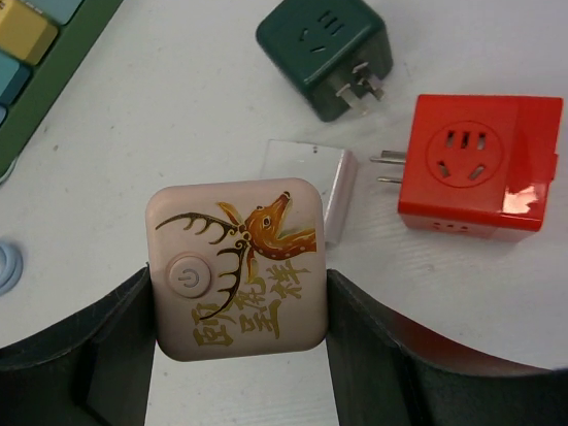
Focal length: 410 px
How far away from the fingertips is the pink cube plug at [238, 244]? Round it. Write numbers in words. three centimetres
